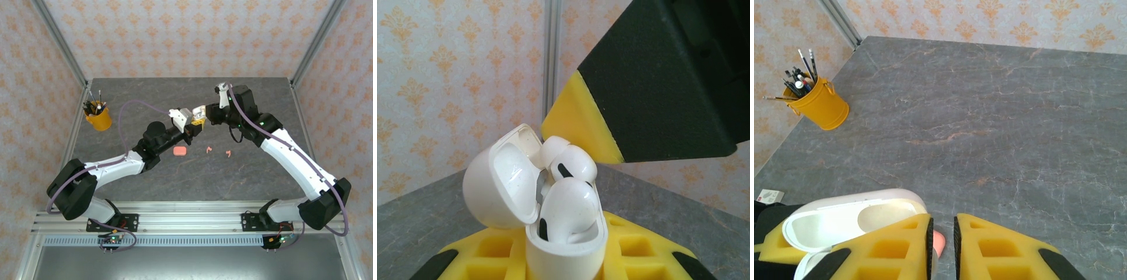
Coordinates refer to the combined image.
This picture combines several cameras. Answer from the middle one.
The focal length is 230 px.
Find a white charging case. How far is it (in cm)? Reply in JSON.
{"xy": [566, 251], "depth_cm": 5.2}
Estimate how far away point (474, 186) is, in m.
0.06
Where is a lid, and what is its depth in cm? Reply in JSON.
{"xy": [499, 177], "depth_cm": 5.8}
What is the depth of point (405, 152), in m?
0.49
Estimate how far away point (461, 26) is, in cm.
50.8
